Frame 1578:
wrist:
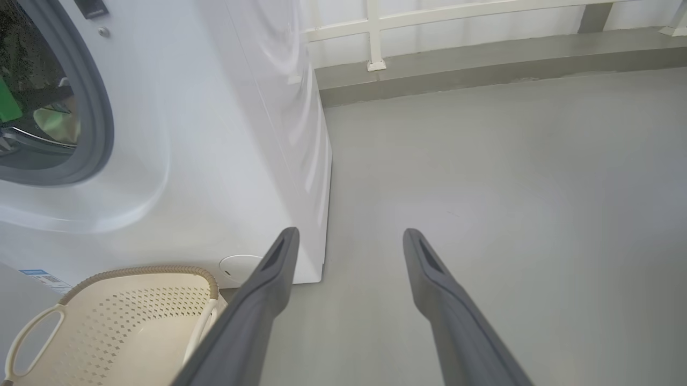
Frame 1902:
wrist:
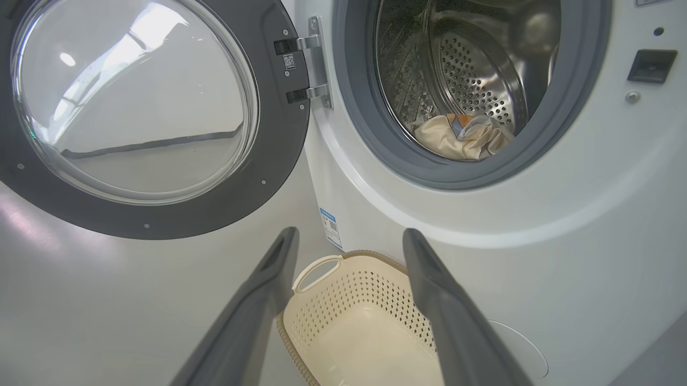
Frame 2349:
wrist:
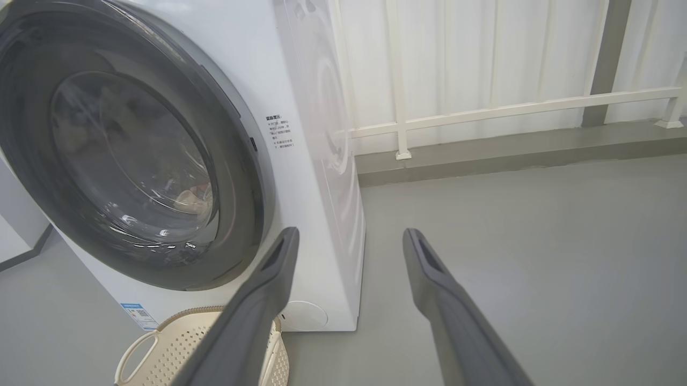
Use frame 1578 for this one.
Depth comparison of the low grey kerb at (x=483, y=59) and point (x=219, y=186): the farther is the low grey kerb at (x=483, y=59).
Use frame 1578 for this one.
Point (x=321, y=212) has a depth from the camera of 50.6 cm.
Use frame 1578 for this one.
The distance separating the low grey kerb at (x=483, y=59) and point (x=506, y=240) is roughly 70.9 cm.
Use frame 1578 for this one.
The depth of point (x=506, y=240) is 46.3 cm.
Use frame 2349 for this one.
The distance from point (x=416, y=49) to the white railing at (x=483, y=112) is 36.5 cm.
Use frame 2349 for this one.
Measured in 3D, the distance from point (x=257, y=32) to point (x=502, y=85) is 105.5 cm.
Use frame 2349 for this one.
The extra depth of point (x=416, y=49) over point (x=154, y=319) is 34.1 cm.
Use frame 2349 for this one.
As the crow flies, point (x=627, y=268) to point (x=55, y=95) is 113.0 cm.
